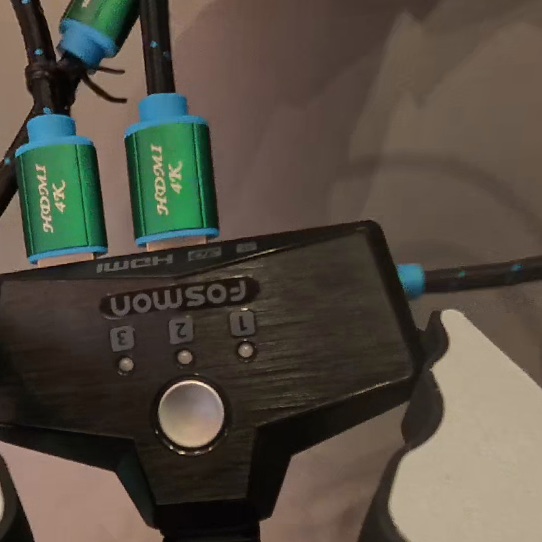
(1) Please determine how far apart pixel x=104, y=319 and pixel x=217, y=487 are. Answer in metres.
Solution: Just about 0.044 metres.
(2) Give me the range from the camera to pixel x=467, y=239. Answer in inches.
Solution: Close to 10.2 inches.
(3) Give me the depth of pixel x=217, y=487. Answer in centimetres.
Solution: It's about 10.5 centimetres away.
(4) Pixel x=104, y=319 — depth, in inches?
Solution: It's 4.3 inches away.
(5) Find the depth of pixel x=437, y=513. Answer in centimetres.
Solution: Looks like 7.2 centimetres.
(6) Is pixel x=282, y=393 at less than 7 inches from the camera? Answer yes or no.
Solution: Yes.
